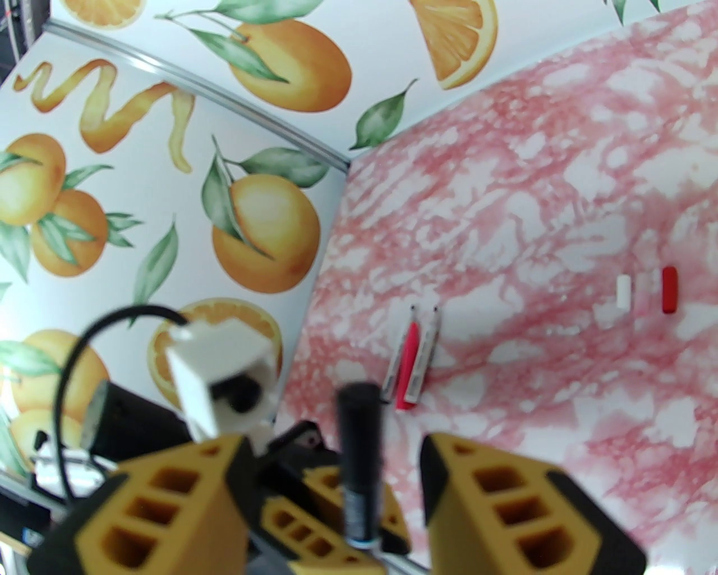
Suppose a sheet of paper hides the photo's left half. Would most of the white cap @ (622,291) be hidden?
no
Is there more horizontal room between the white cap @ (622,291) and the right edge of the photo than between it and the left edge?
no
